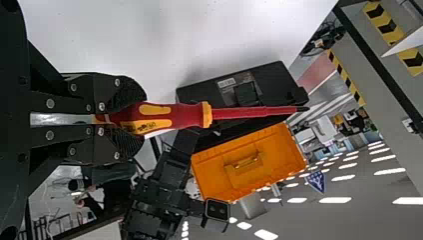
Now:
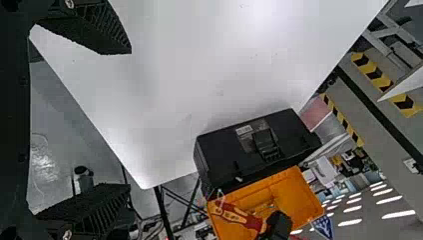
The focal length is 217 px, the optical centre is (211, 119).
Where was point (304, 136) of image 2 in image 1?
[291, 90]
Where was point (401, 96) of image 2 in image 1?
[411, 52]
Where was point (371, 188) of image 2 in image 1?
[369, 147]
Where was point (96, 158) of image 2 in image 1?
hidden
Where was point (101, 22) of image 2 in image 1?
moved
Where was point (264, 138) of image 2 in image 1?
[246, 91]
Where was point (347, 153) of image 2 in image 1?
[350, 113]
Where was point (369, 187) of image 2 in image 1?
[367, 146]
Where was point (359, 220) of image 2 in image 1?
[352, 176]
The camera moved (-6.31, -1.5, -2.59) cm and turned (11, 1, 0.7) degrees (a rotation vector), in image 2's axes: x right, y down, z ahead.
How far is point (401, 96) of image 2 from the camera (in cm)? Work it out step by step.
In image 1: (411, 52)
Lens distortion: small
Without the rotation = (411, 52) rotated by (-11, -1, -0.7) degrees = (396, 94)
Disparity in x = 396 − 401 = -5 px, too small to triangulate
Estimated depth ≈ 196.8 cm
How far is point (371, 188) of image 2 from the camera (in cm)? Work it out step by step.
In image 1: (369, 147)
Lens distortion: small
Without the rotation = (369, 147) rotated by (-11, -1, -0.7) degrees = (371, 188)
Disparity in x = 371 − 371 = 0 px, too small to triangulate
Estimated depth ≈ 886.3 cm
